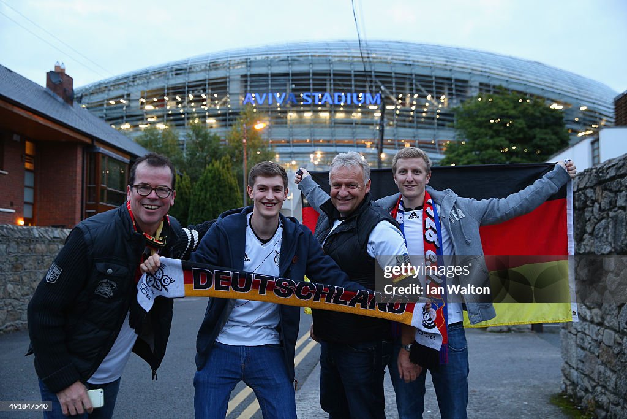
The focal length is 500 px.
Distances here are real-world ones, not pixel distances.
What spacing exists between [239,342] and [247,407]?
2989mm

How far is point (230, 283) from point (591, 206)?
3.85 meters

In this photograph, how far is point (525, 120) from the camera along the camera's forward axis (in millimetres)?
36531

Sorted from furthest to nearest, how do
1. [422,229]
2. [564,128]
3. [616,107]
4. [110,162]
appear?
[564,128]
[110,162]
[616,107]
[422,229]

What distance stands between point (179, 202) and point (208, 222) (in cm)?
3238

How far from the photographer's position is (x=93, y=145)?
24453 millimetres

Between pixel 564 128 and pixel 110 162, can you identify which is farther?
pixel 564 128

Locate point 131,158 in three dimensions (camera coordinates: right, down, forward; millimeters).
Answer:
(-10835, -3033, 29875)

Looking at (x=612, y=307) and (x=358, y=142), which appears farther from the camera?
(x=358, y=142)

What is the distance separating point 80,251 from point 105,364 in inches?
27.1

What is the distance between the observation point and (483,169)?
4.69 metres

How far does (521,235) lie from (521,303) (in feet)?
2.00

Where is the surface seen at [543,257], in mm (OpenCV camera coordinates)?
(2101, 442, 4574)

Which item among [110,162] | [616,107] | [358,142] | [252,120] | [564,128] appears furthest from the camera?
[358,142]

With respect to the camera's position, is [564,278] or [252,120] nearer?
[564,278]

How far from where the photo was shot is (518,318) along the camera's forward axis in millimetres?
4461

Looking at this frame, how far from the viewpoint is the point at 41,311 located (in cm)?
254

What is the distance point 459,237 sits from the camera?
3.68m

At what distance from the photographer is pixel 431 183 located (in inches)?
197

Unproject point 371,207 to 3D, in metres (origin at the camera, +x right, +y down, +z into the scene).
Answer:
(0.40, -0.02, 3.40)

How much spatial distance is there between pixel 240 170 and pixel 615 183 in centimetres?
3800

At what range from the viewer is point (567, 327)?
5.86 m

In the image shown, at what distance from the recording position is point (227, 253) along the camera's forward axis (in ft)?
10.7
